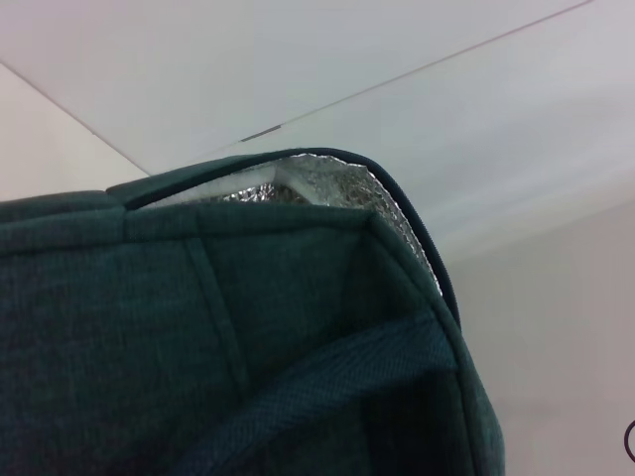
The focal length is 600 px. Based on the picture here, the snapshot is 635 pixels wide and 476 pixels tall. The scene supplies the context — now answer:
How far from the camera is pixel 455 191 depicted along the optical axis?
0.96 m

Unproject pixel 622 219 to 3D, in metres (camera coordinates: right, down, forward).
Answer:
(0.729, -0.049, 1.431)

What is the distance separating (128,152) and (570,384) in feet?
4.06

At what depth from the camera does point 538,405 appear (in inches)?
56.41

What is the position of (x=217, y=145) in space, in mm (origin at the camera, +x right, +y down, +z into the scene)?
(-92, -94, 596)

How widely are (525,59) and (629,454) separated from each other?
1.17 m

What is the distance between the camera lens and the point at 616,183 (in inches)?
47.41

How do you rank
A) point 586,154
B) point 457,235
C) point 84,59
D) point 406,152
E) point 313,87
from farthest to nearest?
point 457,235 > point 586,154 > point 406,152 > point 313,87 > point 84,59

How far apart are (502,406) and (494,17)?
1119 millimetres

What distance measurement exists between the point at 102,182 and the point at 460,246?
38.76 inches

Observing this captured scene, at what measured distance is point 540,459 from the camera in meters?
1.42

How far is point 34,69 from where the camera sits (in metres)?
0.42

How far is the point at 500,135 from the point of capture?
78.9 centimetres

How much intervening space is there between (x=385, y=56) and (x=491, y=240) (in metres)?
0.91

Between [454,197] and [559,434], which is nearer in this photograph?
[454,197]

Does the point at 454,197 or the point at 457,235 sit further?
the point at 457,235

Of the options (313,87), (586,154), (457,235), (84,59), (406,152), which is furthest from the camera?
(457,235)

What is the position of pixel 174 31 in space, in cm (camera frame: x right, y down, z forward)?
(-9.6, -14.7, 42.6)

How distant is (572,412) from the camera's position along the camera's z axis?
1426mm

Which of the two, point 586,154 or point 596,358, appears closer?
point 586,154

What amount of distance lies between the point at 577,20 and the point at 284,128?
29.3cm

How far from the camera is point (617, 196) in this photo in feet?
4.37

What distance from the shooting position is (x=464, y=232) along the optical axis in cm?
122.6
